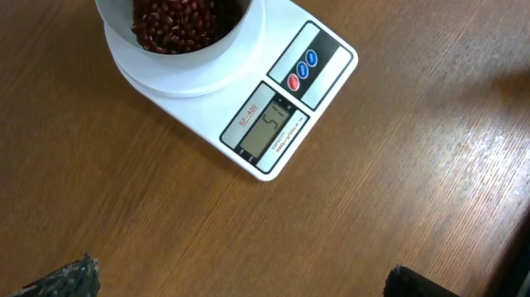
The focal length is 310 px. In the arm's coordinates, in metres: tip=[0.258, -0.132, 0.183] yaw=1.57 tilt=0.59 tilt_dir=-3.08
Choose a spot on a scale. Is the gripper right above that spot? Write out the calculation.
Scale: pixel (251, 98)
Spot straight below the gripper: (253, 234)
Offset right in the picture: about -0.002 m
Offset up in the picture: about 0.123 m
Picture right, in the arm's axes = (cos(yaw), sin(yaw)) = (cos(1.57), sin(1.57)) = (0.001, 1.000)
Picture up, in the arm's axes = (-sin(yaw), cos(yaw)) = (-1.000, 0.001)
Move = offset right * picture right + offset up * picture up = -0.002 * (0.001, 1.000) + 0.123 * (-1.000, 0.001) = (-0.123, -0.002) m
New position = tip + move = (0.258, -0.132) + (-0.123, -0.002) = (0.135, -0.134) m
Length of the move = sqrt((-0.123)^2 + (-0.002)^2) = 0.123 m
Lined up (within 0.02 m)? 0.123 >= 0.02, so no
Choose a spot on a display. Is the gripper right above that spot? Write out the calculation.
Display: pixel (274, 118)
Spot straight below the gripper: (253, 234)
Offset right in the picture: about 0.019 m
Offset up in the picture: about 0.106 m
Picture right, in the arm's axes = (cos(yaw), sin(yaw)) = (cos(1.57), sin(1.57)) = (0.001, 1.000)
Picture up, in the arm's axes = (-sin(yaw), cos(yaw)) = (-1.000, 0.001)
Move = offset right * picture right + offset up * picture up = 0.019 * (0.001, 1.000) + 0.106 * (-1.000, 0.001) = (-0.106, 0.019) m
New position = tip + move = (0.258, -0.132) + (-0.106, 0.019) = (0.152, -0.113) m
Length of the move = sqrt((-0.106)^2 + 0.019^2) = 0.108 m
Lined up (within 0.02 m)? 0.108 >= 0.02, so no
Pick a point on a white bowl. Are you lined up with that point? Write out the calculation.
White bowl: pixel (114, 17)
Spot straight below the gripper: (253, 234)
Offset right in the picture: about -0.108 m
Offset up in the picture: about 0.170 m
Picture right, in the arm's axes = (cos(yaw), sin(yaw)) = (cos(1.57), sin(1.57)) = (0.001, 1.000)
Picture up, in the arm's axes = (-sin(yaw), cos(yaw)) = (-1.000, 0.001)
Move = offset right * picture right + offset up * picture up = -0.108 * (0.001, 1.000) + 0.170 * (-1.000, 0.001) = (-0.170, -0.108) m
New position = tip + move = (0.258, -0.132) + (-0.170, -0.108) = (0.088, -0.240) m
Length of the move = sqrt((-0.170)^2 + (-0.108)^2) = 0.201 m
Lined up (within 0.02 m)? 0.201 >= 0.02, so no
